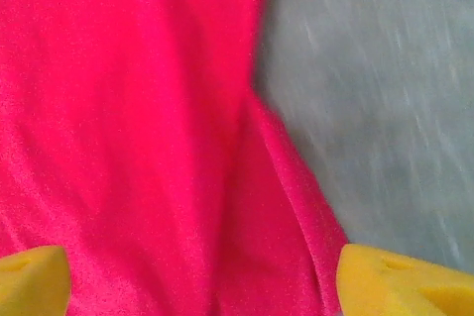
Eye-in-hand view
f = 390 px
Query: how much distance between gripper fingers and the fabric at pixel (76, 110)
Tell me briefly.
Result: It measures 17.7 cm.
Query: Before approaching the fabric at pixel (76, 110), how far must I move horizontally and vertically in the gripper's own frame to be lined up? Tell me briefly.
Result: The gripper should go 8.0 cm left and 3.1 cm down.
